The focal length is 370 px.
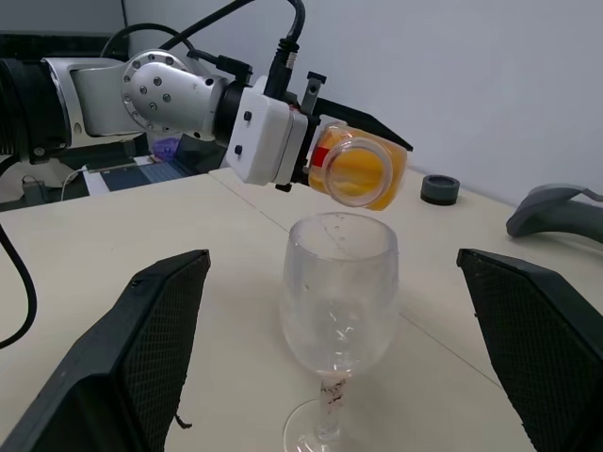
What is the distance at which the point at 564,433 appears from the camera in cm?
6.5

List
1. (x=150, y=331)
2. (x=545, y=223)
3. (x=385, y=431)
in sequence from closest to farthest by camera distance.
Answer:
1. (x=150, y=331)
2. (x=385, y=431)
3. (x=545, y=223)

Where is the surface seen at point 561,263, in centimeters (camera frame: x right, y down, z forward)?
(35.8, 4.9, 49.9)

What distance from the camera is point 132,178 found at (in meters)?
1.047

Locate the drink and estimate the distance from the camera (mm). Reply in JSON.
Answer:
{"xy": [356, 173], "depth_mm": 220}

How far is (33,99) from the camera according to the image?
0.772 feet

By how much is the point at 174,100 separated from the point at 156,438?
238 millimetres

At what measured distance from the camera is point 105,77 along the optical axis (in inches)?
10.06

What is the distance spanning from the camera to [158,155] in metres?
1.150

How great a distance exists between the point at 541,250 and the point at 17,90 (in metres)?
0.611

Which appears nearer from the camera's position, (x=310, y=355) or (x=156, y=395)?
(x=156, y=395)

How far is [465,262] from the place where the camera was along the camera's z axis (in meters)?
0.101

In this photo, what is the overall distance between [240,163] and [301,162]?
3.9cm

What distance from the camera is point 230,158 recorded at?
0.773ft

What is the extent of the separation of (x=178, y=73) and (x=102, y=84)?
5.4cm

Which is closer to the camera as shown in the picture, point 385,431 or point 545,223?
point 385,431

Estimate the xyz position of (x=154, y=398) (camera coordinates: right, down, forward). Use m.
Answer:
(-0.026, 0.031, 0.067)

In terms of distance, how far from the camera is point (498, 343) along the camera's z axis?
0.084m

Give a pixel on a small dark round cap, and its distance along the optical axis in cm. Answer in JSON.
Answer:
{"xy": [439, 190], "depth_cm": 64.3}
